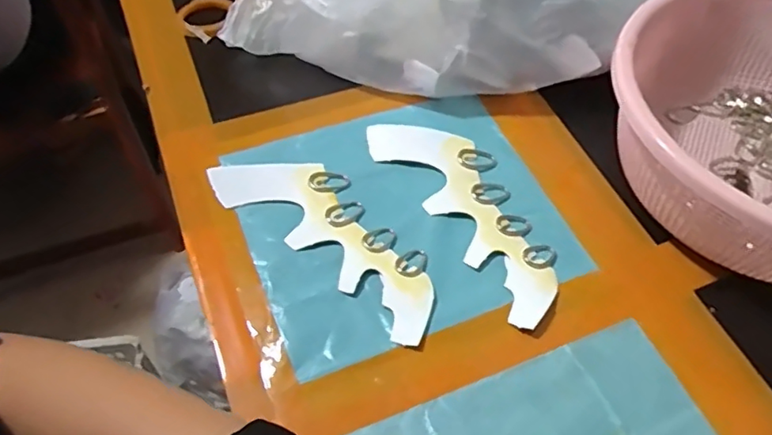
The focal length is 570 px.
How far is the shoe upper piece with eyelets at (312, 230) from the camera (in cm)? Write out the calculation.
Edge pixels: (208, 168), (422, 339)
Physical size ~ 21.8 cm
Size in pixels = sqrt((422 - 208)**2 + (339 - 168)**2) = 274 px
Depth = focal length * physical size / size in pixels = 570 * 21.8 / 274 = 45.4 cm
